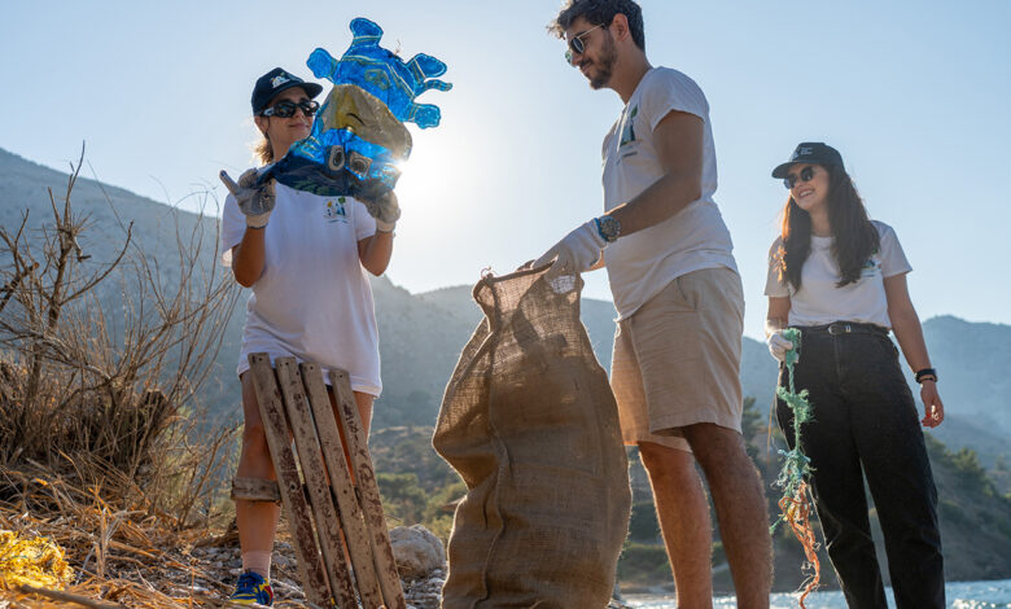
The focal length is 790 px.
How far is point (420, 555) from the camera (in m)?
3.525
